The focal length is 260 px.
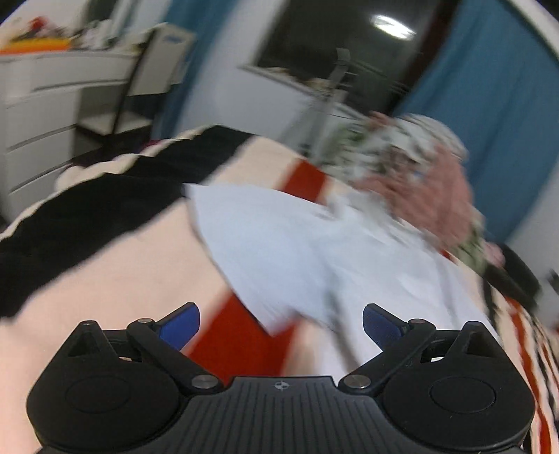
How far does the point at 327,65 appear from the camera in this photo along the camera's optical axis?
1374 millimetres

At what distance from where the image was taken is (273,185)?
1.391ft

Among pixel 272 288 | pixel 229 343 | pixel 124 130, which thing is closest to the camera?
pixel 229 343

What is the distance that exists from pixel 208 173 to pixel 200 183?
34 mm

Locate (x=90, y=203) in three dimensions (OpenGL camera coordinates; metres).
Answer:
(-0.182, 0.039, -0.196)

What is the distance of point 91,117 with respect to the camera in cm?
89.9

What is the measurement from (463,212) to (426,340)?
128.0cm

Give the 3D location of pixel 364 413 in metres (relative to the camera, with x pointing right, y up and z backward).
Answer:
(0.019, -0.039, -0.048)

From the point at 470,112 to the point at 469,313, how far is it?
153.6 cm

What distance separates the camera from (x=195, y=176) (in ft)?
1.057

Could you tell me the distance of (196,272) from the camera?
23.0cm

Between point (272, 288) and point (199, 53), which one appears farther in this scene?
point (199, 53)

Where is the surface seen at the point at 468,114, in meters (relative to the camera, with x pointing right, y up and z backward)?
(1.203, 0.840, -1.194)

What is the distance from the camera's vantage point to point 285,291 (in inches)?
9.92

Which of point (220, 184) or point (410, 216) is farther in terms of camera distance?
point (410, 216)

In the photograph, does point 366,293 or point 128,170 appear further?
point 366,293

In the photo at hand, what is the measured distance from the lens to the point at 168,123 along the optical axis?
1510 mm

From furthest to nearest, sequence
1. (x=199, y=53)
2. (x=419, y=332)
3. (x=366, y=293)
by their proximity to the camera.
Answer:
(x=199, y=53)
(x=366, y=293)
(x=419, y=332)

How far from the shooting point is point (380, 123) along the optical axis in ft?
3.722

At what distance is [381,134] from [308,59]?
0.791 m

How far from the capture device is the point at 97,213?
0.196 m

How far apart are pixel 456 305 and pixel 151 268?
0.476 m

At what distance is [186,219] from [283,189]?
209 millimetres
